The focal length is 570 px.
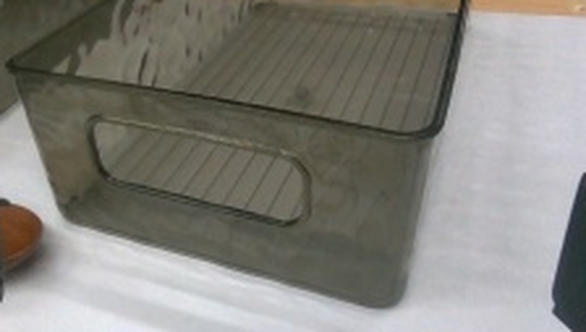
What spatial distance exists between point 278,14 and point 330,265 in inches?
10.00

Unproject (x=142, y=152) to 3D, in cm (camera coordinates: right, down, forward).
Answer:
(-7.5, -0.7, 27.7)

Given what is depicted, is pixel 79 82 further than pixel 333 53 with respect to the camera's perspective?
No

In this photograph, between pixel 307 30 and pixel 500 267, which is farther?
pixel 307 30

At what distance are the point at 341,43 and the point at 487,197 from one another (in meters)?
0.16

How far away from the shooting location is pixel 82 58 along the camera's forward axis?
24.3cm

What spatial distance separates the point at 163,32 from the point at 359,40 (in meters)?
0.13

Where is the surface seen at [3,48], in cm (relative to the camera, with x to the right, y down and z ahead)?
(-16.0, -6.6, 29.7)

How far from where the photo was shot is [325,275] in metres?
0.20

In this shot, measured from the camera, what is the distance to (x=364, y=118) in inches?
11.89

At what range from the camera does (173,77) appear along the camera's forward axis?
322 mm

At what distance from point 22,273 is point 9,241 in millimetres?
17

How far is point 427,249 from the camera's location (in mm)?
231

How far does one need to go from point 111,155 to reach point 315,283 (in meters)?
0.12

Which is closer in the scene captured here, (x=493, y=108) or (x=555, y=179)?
(x=555, y=179)

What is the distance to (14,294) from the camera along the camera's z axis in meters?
0.21

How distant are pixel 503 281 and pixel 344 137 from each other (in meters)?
0.10

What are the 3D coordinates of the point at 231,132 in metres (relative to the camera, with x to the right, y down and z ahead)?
(-0.020, -0.011, 0.177)

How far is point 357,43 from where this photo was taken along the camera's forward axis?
1.220 feet

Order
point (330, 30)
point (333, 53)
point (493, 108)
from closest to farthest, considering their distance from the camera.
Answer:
point (493, 108), point (333, 53), point (330, 30)

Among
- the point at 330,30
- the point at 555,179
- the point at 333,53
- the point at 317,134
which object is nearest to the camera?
the point at 317,134

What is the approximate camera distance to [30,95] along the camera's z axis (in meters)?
0.20

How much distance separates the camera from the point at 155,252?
0.747 feet
